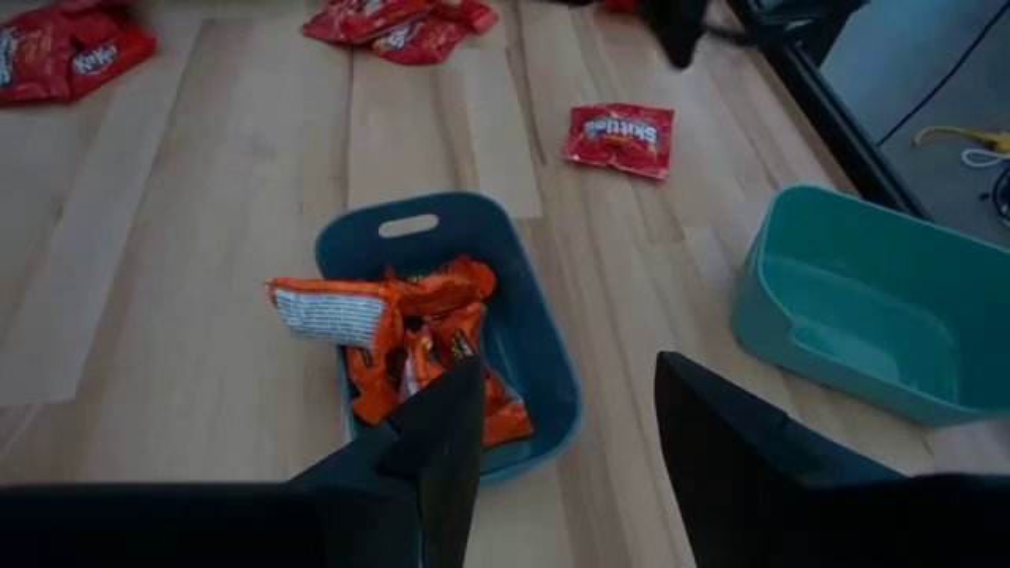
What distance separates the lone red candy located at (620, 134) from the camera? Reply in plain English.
Approximately 39.4 centimetres.
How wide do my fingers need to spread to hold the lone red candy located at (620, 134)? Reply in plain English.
It measures about 7.8 centimetres.
